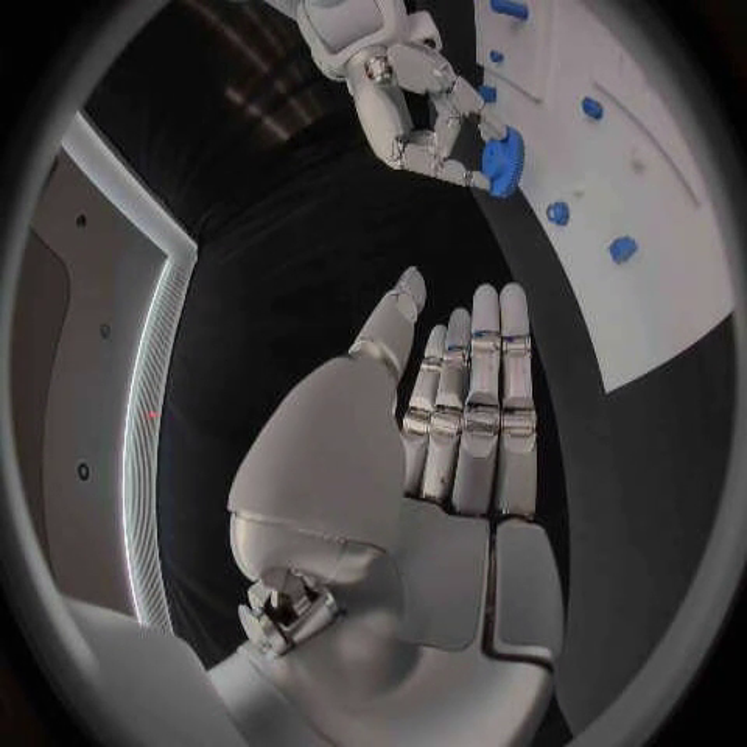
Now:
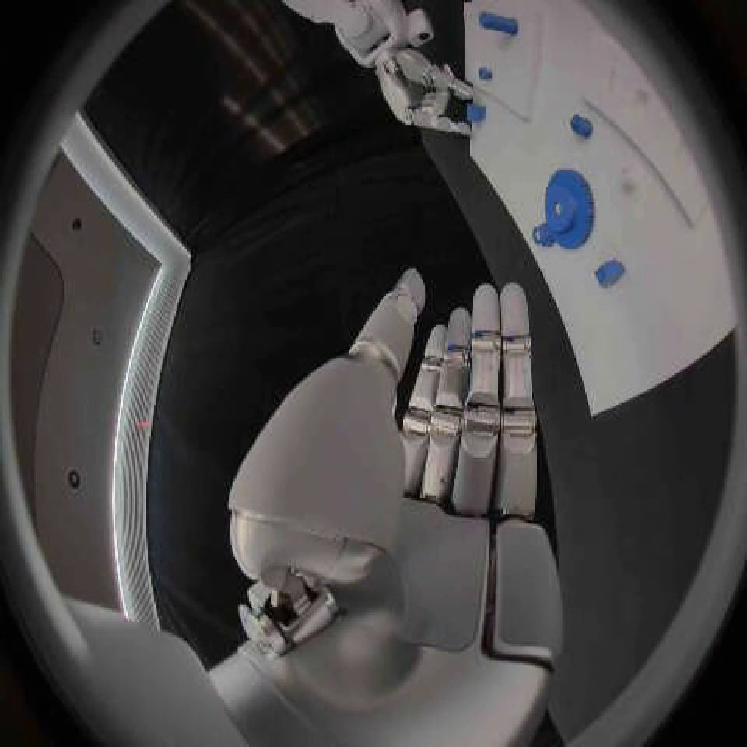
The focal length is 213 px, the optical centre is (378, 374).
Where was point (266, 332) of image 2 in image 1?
[275, 319]
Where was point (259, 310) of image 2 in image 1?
[267, 298]
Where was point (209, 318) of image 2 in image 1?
[217, 308]
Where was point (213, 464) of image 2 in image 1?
[224, 452]
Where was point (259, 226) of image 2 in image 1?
[265, 215]
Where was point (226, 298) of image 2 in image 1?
[234, 287]
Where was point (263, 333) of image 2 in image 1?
[272, 321]
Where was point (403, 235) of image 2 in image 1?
[412, 220]
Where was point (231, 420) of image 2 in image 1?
[241, 408]
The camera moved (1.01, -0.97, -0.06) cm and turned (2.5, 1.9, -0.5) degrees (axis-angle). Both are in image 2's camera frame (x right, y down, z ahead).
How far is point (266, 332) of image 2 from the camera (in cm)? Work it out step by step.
Same point in image 1: (275, 319)
Lens distortion: too large to triangulate
Estimated depth ~ 72.9 cm
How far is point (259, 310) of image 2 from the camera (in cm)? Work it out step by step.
Same point in image 1: (267, 298)
Lens distortion: too large to triangulate
Estimated depth ~ 77.2 cm
